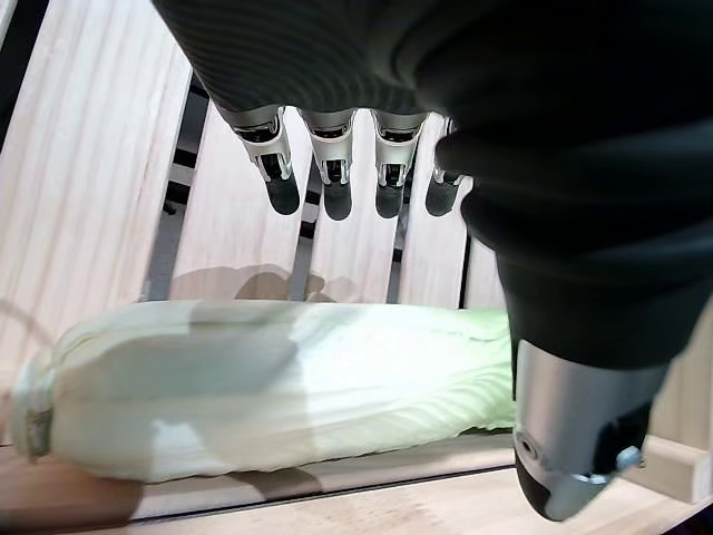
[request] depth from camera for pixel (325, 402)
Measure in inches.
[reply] 5.1 inches
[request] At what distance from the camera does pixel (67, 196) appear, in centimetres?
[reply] 16.5 centimetres
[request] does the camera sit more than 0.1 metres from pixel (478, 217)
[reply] no
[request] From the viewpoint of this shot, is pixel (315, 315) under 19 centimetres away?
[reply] yes
